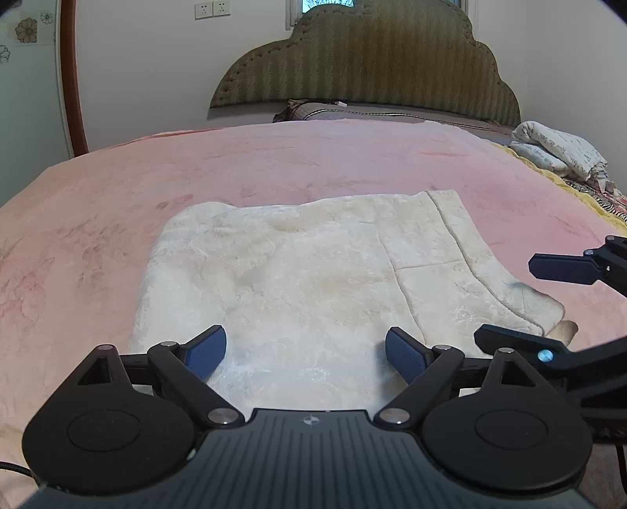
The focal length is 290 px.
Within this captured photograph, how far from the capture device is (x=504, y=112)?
1543 mm

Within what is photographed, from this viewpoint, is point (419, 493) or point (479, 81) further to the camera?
point (479, 81)

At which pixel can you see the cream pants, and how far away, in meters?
[313,258], 0.203 meters

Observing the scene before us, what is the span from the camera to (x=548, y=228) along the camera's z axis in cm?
31.6

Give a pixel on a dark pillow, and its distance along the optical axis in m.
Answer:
(313, 111), 1.078 m

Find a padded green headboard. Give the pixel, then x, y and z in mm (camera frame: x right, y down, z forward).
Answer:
(376, 66), at (343, -1027, 1253)

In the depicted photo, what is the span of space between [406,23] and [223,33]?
95.4cm

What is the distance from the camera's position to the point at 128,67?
0.97 m

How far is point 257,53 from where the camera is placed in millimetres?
1111

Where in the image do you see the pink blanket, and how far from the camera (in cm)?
[117, 204], 32.4 cm

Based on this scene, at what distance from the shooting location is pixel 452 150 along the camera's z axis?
0.57 meters

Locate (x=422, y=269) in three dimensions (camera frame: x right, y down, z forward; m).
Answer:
(0.080, 0.005, 0.200)

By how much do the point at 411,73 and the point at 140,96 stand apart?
1.43 m

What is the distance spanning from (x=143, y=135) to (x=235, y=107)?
0.50m

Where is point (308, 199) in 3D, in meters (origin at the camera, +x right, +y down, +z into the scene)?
(-0.002, -0.074, 0.336)

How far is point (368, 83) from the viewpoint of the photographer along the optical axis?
4.288ft

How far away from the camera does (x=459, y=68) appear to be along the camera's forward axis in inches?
51.55

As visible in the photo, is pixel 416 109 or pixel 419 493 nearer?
pixel 419 493

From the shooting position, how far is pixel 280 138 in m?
0.56

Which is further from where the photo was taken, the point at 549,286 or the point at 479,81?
the point at 479,81

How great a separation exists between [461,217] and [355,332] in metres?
0.16
